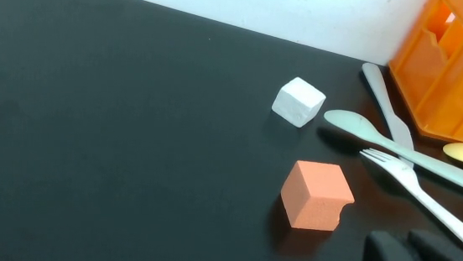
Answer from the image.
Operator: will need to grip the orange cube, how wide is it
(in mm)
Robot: ~60 millimetres
